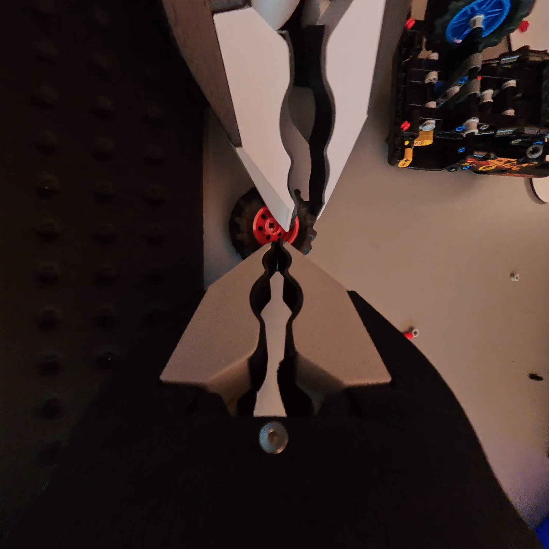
[request] I want to know how far pixel <496, 55> is from the camera. Round it.
[reply] approximately 24cm
[request] Does pixel <38, 228> or pixel <144, 347> sit farther from the camera?
[reply] pixel <38, 228>
[request] From the camera, how far is pixel <420, 224>? Round it.
[reply] approximately 22cm
[request] How long would a straight line from pixel <420, 224> to pixel <144, 347> be? Round it.
[reply] approximately 23cm
[request] Pixel <187, 264> from pixel <38, 228>, distance? Round it.
[reply] approximately 7cm
